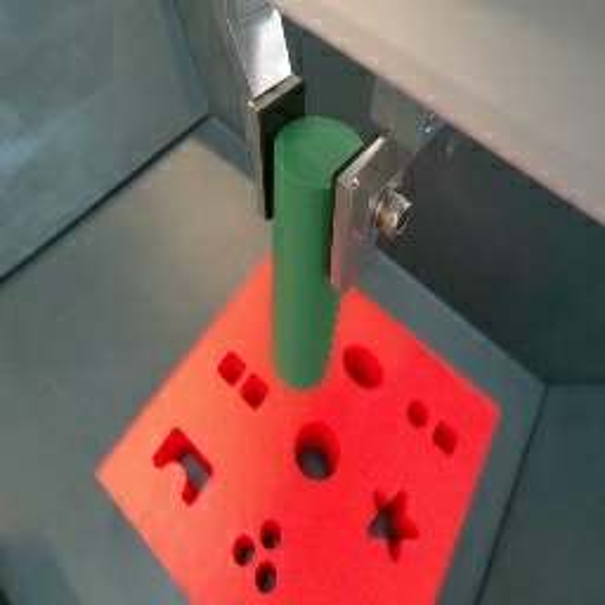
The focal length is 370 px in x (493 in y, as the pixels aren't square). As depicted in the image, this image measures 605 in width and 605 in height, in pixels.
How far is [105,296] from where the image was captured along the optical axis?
391mm

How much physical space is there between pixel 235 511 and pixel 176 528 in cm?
4.1

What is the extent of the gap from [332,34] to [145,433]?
0.872 feet

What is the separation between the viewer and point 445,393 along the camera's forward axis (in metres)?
0.313

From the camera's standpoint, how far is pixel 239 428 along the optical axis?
11.39 inches

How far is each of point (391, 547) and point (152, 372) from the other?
24.3 centimetres

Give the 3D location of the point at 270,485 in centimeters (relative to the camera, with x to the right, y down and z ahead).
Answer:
(-1.9, 10.2, 27.3)

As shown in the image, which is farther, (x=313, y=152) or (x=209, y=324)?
(x=209, y=324)

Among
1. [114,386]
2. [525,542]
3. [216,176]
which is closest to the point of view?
[525,542]

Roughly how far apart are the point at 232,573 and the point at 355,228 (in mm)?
213

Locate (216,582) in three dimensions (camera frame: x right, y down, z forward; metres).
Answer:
(-0.053, 0.141, 0.245)

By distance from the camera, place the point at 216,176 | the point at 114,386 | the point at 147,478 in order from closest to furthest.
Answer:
1. the point at 147,478
2. the point at 114,386
3. the point at 216,176

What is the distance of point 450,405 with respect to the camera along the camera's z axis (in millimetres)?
309

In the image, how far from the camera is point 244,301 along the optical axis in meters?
0.339

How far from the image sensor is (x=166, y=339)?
375 mm

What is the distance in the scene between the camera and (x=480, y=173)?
32.7cm

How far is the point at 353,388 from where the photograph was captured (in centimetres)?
30.9

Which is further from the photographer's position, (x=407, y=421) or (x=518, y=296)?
(x=518, y=296)

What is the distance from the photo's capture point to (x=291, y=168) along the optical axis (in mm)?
121

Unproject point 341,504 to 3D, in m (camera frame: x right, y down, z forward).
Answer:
(0.034, 0.112, 0.270)

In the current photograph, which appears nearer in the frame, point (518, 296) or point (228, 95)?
point (518, 296)

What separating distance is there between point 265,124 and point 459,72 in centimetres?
7.5

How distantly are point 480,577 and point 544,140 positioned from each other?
324 millimetres
